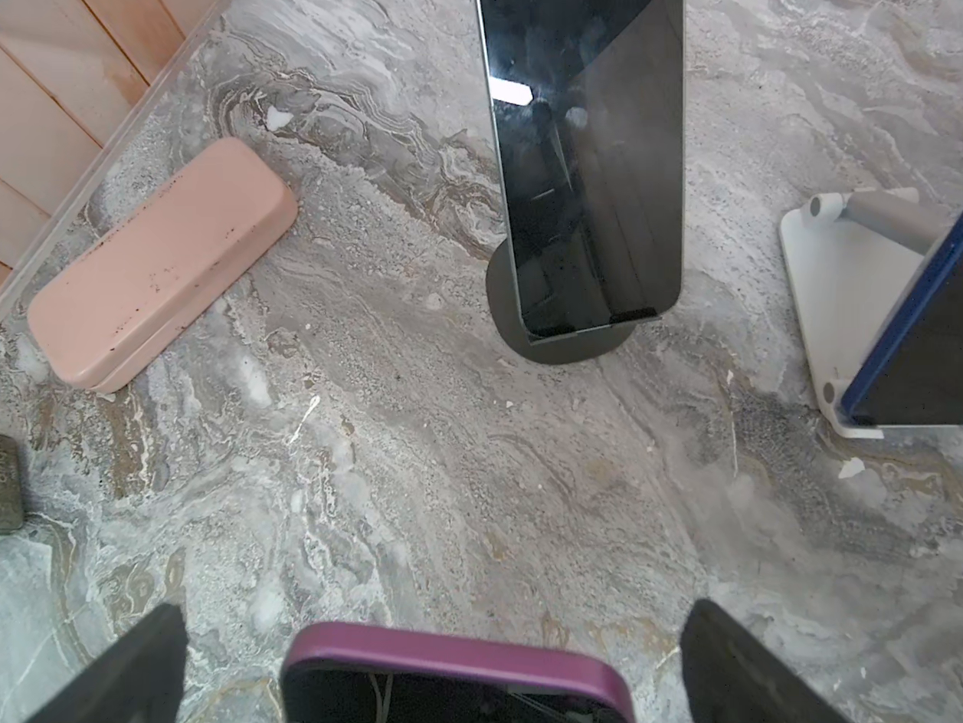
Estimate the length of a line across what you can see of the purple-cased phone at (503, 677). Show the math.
True span ≈ 6.6 cm
Endpoints: (294, 639), (631, 701)
Apparent span = √((631 - 294)² + (701 - 639)²) = 343 px
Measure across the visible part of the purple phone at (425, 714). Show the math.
True span ≈ 7.0 cm
Endpoints: (286, 714), (633, 714)
Apparent span = 633 - 286 = 347 px
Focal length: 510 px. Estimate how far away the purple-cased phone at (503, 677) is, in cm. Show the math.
Distance from the camera = focal length × true span / apparent span = 510 × 6.6 / 343 = 9.8 cm
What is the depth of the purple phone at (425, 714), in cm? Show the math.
Distance from the camera = focal length × true span / apparent span = 510 × 7.0 / 347 = 10.3 cm
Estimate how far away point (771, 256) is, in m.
0.28
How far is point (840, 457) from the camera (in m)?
0.24
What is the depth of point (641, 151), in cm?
19.8
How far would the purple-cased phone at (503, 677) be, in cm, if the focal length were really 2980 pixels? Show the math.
Distance from the camera = focal length × true span / apparent span = 2980 × 6.6 / 343 = 57.3 cm
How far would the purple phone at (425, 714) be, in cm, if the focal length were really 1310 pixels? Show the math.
Distance from the camera = focal length × true span / apparent span = 1310 × 7.0 / 347 = 26.4 cm
